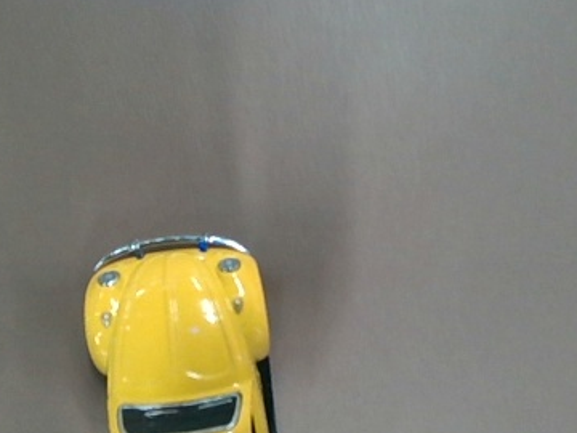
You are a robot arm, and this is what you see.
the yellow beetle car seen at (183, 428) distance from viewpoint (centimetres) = 13.8
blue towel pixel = no blue towel in view
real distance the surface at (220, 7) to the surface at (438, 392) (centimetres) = 12.2
